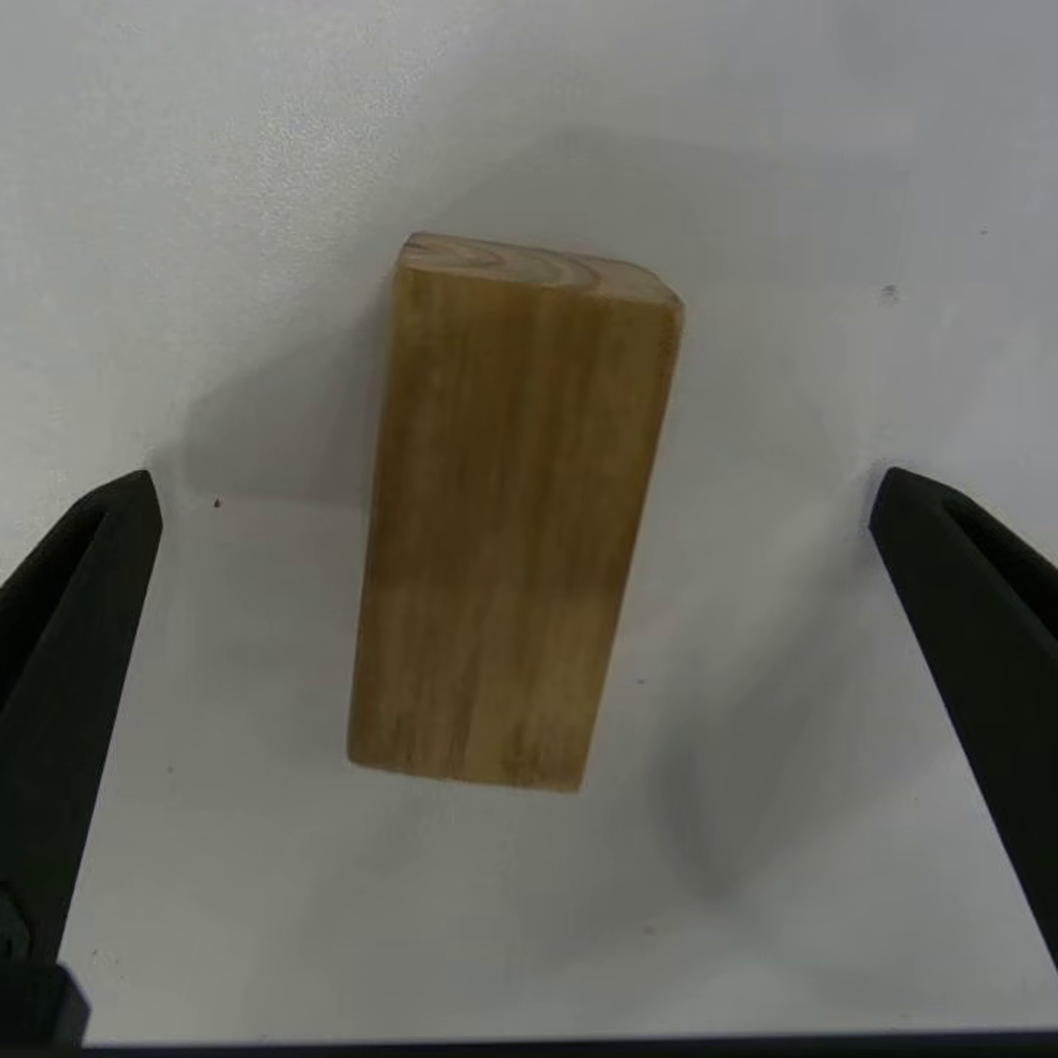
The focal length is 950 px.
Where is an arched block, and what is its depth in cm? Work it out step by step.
Pixel: (513, 516)
Opposite edges: (372, 497), (637, 534)
Span in the image = √((637 − 372)² + (534 − 497)²) = 268 px
Actual span ≈ 2.9 cm
Distance from the camera = focal length × actual span ÷ span in the image = 950 × 2.9 ÷ 268 = 10.3 cm
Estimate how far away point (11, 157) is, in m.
0.115
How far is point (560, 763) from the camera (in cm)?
11.4
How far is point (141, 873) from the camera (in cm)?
16.1
